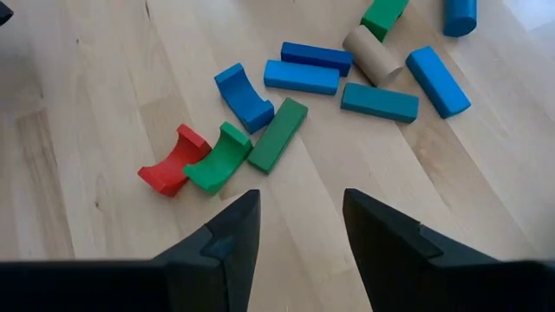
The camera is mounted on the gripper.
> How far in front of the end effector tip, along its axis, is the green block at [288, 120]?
17.1 centimetres
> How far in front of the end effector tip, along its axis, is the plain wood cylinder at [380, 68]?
19.3 centimetres
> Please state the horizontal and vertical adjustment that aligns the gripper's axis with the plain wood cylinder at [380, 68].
right by 9.1 centimetres, then up by 4.0 centimetres
